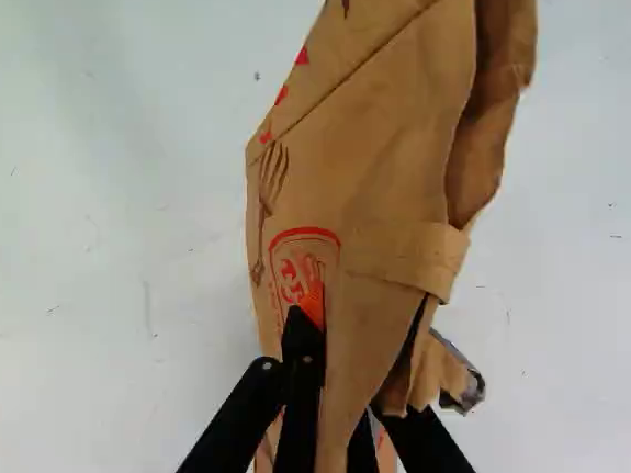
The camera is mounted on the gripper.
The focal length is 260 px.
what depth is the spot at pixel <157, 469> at 36.7 centimeters
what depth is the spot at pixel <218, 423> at 9.5 centimeters
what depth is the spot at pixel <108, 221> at 38.2 centimeters
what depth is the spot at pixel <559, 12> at 46.5 centimeters
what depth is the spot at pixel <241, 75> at 40.9 centimeters
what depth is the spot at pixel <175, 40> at 40.4 centimeters
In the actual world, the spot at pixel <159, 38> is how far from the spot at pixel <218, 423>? 50.3 centimeters
